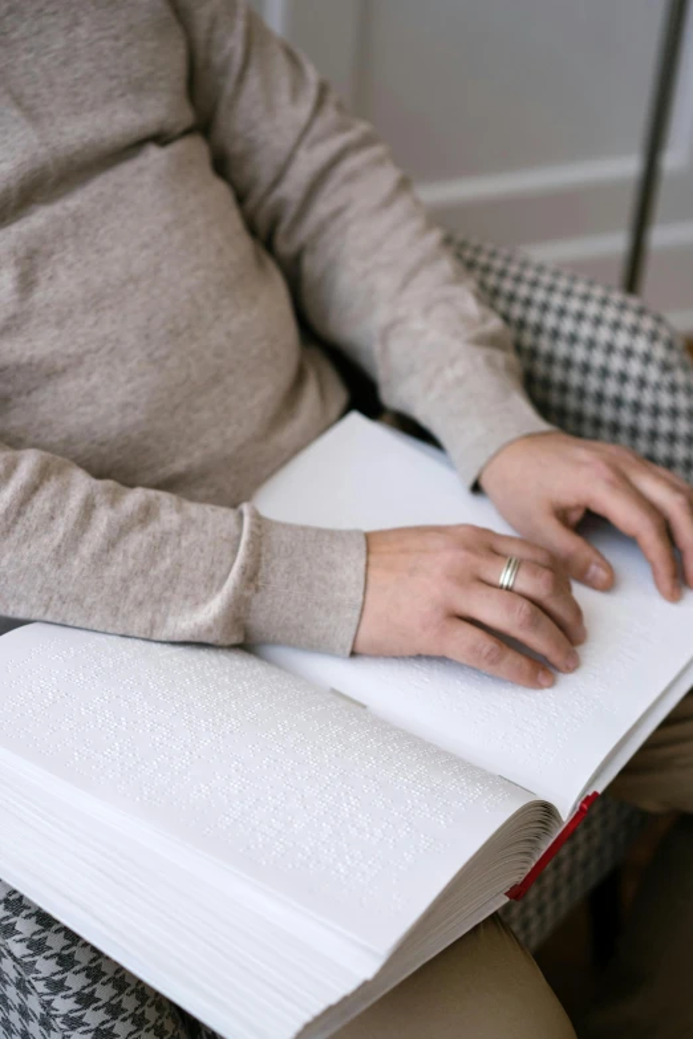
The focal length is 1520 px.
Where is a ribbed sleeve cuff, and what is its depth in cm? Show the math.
Location: (307, 587)
Opposite edges: (302, 648), (313, 527)
Apparent span = √((313 - 302)² + (648 - 527)²) = 121 px
Physical span ≈ 8.5 cm
Depth = focal length · physical span / apparent span = 1520 · 8.5 / 121 = 106.8 cm
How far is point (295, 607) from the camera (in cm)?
105.7
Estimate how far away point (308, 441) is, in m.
1.264
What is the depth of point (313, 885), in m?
0.845
